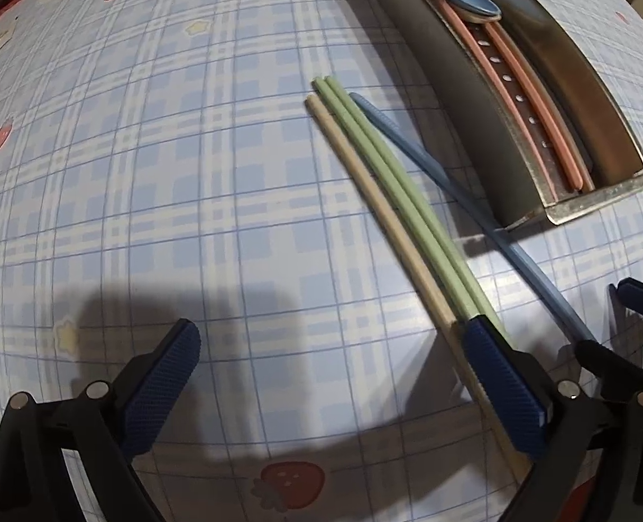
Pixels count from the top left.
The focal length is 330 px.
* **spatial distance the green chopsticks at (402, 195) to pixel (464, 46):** 7 centimetres
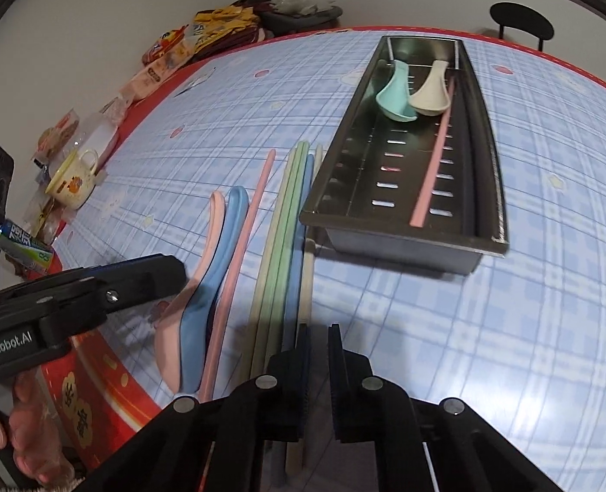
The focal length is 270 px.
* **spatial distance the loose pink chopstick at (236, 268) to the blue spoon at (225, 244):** 2 centimetres
